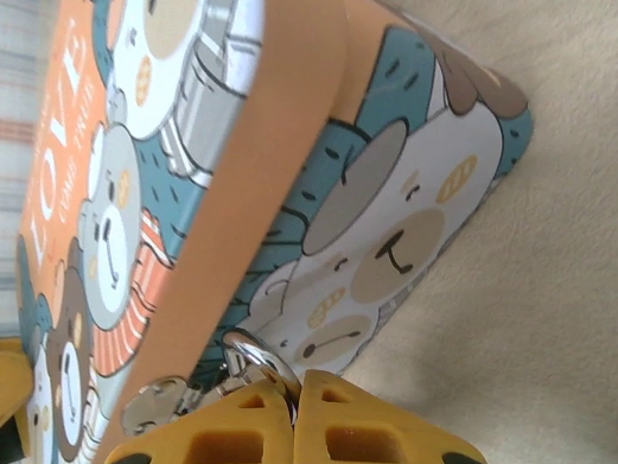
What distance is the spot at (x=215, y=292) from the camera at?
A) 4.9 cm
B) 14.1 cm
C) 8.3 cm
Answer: C) 8.3 cm
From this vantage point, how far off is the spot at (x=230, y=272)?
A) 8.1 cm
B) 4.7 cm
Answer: A) 8.1 cm
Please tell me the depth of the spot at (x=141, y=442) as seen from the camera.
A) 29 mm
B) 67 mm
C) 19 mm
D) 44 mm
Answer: B) 67 mm
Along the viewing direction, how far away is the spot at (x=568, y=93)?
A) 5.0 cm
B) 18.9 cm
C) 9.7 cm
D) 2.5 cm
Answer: C) 9.7 cm
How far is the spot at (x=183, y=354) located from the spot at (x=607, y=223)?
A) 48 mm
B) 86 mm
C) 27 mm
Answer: B) 86 mm
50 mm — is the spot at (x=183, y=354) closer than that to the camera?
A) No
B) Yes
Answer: A) No
